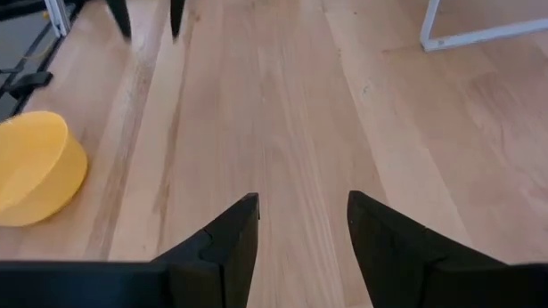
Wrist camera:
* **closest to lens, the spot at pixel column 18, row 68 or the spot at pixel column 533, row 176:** The spot at pixel column 533, row 176.
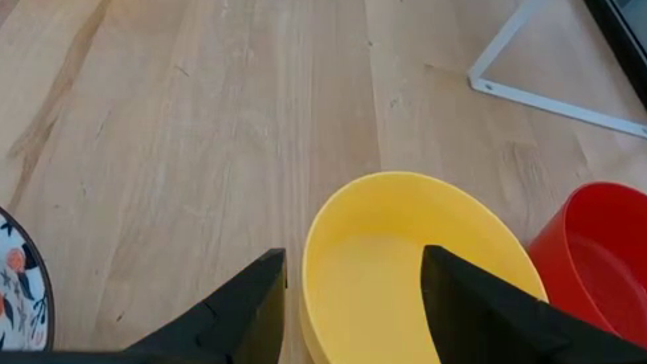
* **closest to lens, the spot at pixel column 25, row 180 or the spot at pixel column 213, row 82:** The spot at pixel column 25, row 180.
